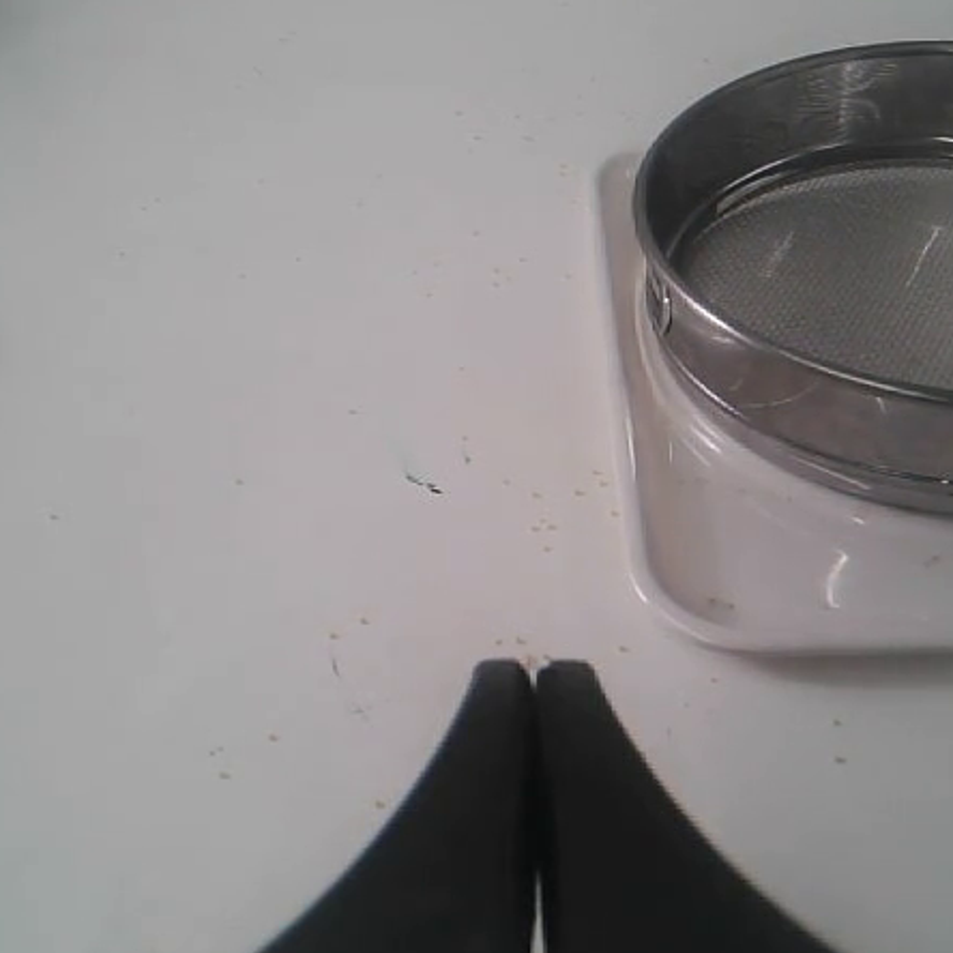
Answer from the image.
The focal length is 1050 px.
> Sharing only one half of the picture, left or right, which half would mostly show the sieve?
right
> The sieve lands on which side, right or left, if the image is flipped top-to-bottom?
right
> If this image were projected onto a see-through screen, is the white tray near x=756, y=559 on the left or right for viewers on the projector's side?
right
